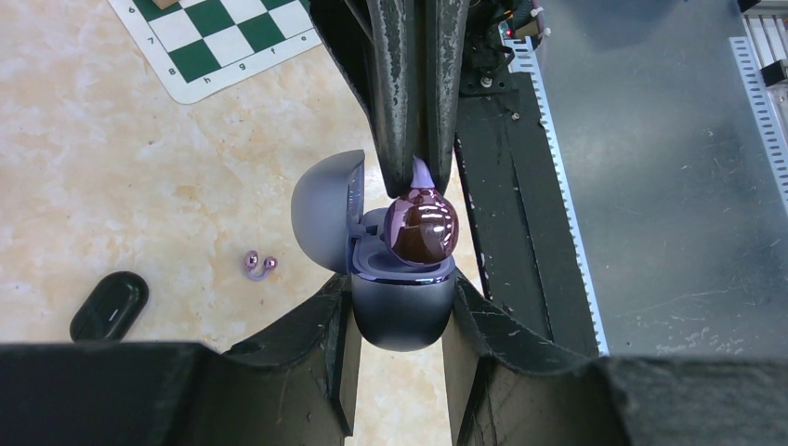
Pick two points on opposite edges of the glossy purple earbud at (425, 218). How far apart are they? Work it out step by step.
Actual size ≈ 1.7 cm
Endpoints: (394, 201), (457, 235)
Apparent size = √((457 - 394)² + (235 - 201)²) = 72 px
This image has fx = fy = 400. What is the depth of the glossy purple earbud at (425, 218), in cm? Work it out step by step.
Depth = focal length × actual size / apparent size = 400 × 1.7 / 72 = 9.4 cm
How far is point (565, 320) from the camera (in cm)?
43.8
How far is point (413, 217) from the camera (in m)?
0.09
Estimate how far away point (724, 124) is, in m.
0.56
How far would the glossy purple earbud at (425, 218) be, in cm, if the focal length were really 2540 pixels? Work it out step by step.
Depth = focal length × actual size / apparent size = 2540 × 1.7 / 72 = 60.0 cm
